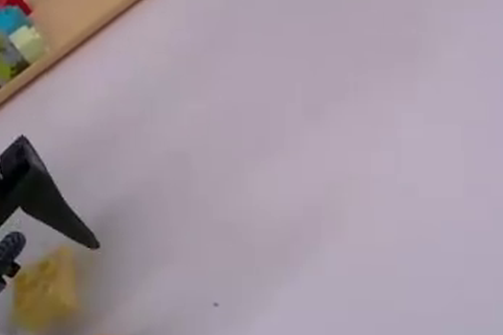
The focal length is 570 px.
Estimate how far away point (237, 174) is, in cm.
37.9
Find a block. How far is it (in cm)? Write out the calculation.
Location: (47, 290)
Edges: (45, 255), (45, 331)
Apparent span = 331 − 255 = 76 px
Actual span ≈ 4.5 cm
Depth = focal length × actual span / apparent span = 570 × 4.5 / 76 = 33.8 cm
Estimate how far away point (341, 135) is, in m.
0.372
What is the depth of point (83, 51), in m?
0.550
